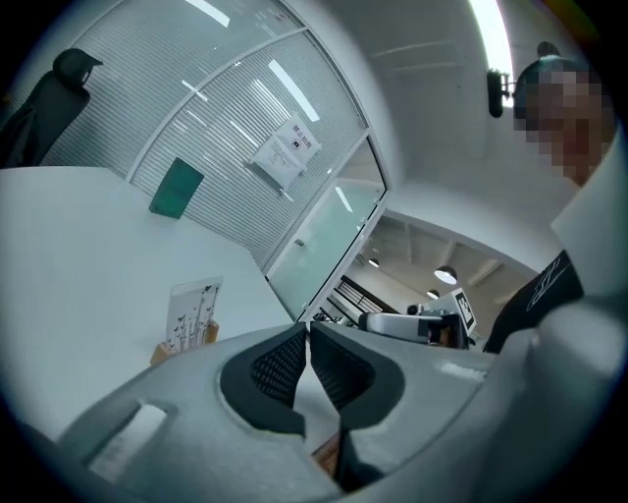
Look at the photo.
1. How far apart are the card at (188, 311) and the spot at pixel (401, 337) in real space, point to point?
0.25 m
2. Compute the depth of the card at (188, 311) in camera coordinates.
0.15 m
3. For this image, is the camera closer to the spot at pixel (416, 253) or not, when compared with the spot at pixel (401, 337)?
no
4. What is the true 3D distance from the spot at pixel (371, 285) to the spot at pixel (327, 233)?
4.53 m
5. Compute the norm of the vector from the spot at pixel (194, 233) to the spot at pixel (415, 208).
2.33 m
